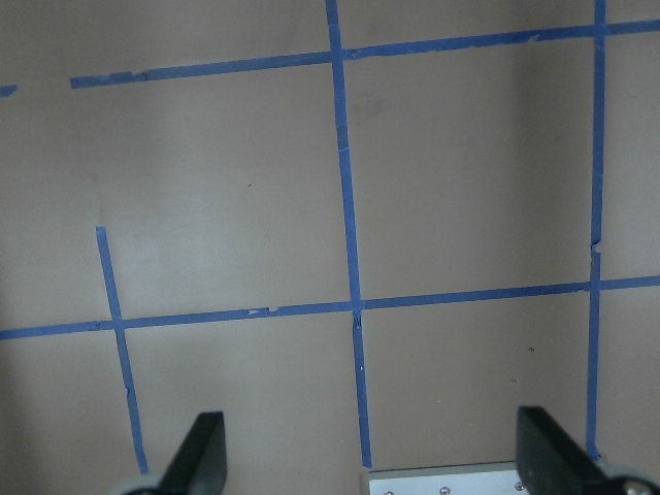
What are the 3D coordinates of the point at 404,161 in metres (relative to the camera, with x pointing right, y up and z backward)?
(0.069, 0.082, -0.455)

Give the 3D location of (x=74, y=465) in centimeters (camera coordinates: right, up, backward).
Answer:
(-28.6, -24.2, -53.0)

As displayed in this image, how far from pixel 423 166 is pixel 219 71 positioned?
209 millimetres

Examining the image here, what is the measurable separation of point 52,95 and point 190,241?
0.186 metres

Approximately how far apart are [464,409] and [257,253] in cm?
27.2

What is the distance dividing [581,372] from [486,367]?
98mm

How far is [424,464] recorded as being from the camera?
520 mm

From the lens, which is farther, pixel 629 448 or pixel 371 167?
pixel 629 448

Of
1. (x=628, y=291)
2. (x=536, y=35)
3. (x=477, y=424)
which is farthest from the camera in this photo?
(x=477, y=424)

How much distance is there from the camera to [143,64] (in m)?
0.442

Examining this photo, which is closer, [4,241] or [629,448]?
[4,241]

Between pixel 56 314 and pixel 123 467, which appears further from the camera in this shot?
pixel 123 467

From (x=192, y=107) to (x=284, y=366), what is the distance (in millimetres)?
273

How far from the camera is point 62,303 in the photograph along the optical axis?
0.491 m

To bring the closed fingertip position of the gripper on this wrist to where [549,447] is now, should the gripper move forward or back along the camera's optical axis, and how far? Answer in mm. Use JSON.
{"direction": "back", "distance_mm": 38}

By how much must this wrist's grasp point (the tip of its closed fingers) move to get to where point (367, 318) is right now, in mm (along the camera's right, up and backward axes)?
(24, -14, -328)

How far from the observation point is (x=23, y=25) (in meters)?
0.437

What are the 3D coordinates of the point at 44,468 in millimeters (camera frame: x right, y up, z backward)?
(-321, -247, -531)

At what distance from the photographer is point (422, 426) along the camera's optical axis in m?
0.511

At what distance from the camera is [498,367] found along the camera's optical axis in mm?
495

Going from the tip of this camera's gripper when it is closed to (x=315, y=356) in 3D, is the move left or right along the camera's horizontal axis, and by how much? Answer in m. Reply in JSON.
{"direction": "left", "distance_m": 0.030}

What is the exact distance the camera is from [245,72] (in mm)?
442

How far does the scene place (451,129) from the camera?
44.8 centimetres

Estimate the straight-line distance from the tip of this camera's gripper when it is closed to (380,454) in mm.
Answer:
397

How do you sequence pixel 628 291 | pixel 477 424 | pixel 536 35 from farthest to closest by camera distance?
1. pixel 477 424
2. pixel 628 291
3. pixel 536 35

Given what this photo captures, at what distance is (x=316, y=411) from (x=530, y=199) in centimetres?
30.7

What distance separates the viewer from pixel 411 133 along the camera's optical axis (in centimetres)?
45.0
